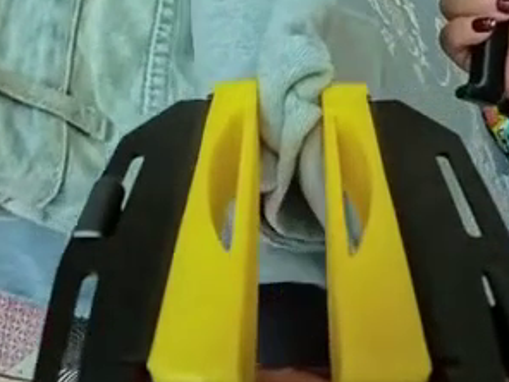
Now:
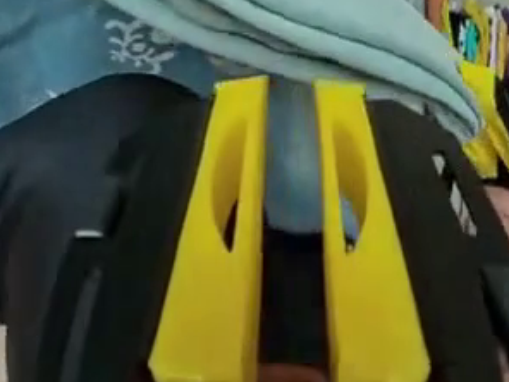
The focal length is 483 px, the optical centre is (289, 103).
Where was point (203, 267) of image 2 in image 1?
moved
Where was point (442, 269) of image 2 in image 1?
on the gripper
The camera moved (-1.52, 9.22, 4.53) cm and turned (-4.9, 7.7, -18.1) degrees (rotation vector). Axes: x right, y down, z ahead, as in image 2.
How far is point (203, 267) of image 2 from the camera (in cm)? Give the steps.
Match in image 1: it moved, so can't triangulate
Estimated depth ≈ 7.6 cm
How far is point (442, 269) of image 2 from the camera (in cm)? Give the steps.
Match in image 1: it moves with the camera, so can't triangulate
Estimated depth ≈ 7.6 cm
